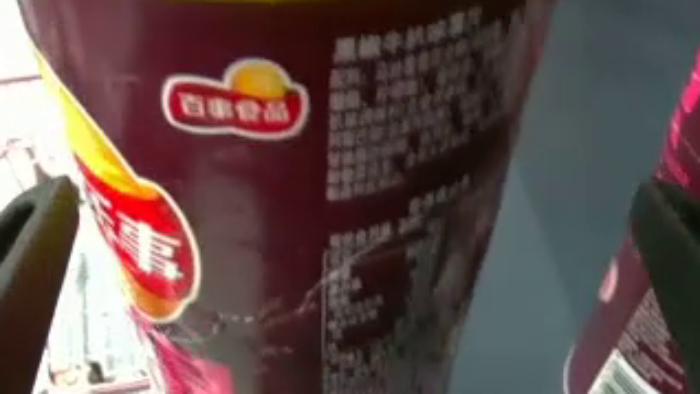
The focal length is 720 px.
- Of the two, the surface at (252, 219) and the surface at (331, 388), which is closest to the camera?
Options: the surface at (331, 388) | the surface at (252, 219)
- the surface at (252, 219)
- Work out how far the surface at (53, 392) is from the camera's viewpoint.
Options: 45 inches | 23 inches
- 45 inches
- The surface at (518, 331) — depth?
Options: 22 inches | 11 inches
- 11 inches
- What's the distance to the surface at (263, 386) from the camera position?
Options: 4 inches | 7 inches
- 4 inches
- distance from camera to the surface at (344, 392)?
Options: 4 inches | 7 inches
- 4 inches
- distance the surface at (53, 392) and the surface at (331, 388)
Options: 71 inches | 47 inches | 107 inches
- 47 inches
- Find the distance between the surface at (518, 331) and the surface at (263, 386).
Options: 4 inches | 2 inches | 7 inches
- 7 inches
